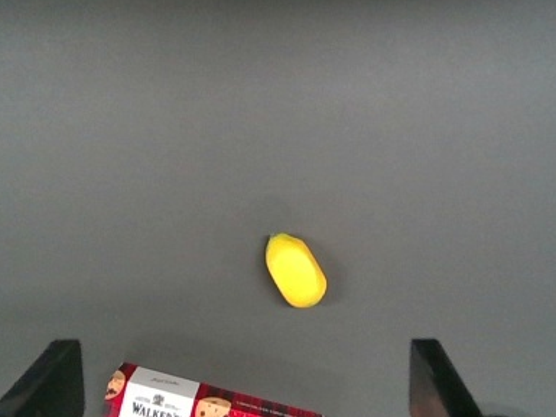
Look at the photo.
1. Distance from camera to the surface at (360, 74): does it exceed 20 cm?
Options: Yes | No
Yes
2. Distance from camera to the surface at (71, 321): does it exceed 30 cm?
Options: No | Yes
Yes
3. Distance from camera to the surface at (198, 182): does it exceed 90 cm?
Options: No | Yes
No
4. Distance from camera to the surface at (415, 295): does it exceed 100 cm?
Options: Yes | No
No
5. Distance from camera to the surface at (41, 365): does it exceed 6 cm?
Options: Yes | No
Yes
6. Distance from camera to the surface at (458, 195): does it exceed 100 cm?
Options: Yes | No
No
